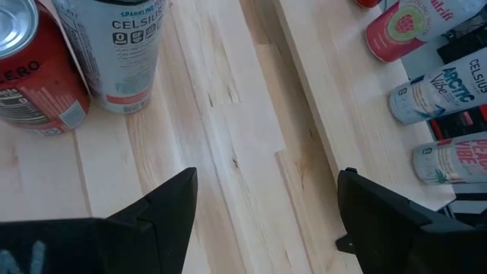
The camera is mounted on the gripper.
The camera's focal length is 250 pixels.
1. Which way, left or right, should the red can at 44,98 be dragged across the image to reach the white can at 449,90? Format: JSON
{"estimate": "right"}
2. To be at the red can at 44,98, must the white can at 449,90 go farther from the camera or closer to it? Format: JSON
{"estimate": "closer"}
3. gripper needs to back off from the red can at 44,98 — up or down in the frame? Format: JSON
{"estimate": "down"}
